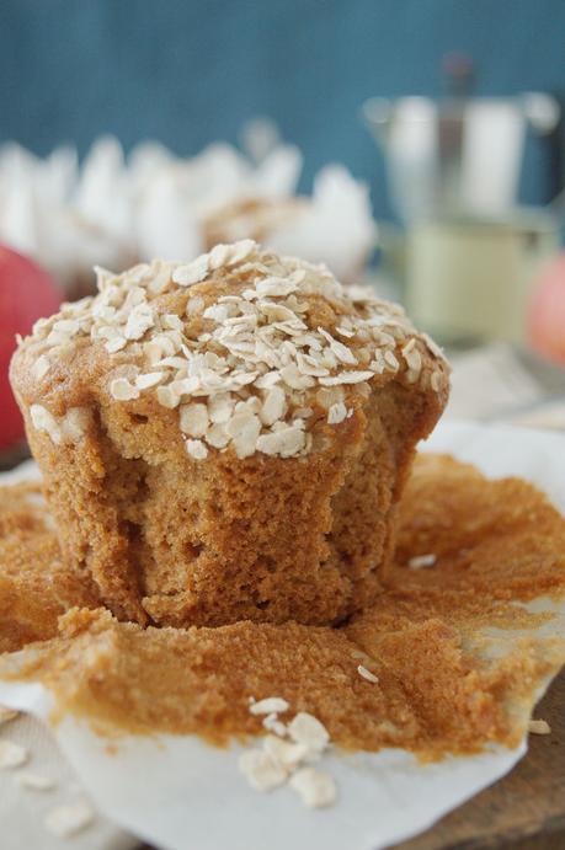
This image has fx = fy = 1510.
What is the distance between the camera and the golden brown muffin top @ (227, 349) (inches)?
About 10.1 inches.

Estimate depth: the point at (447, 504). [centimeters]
About 31.2 centimeters.

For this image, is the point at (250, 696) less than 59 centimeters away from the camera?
Yes.

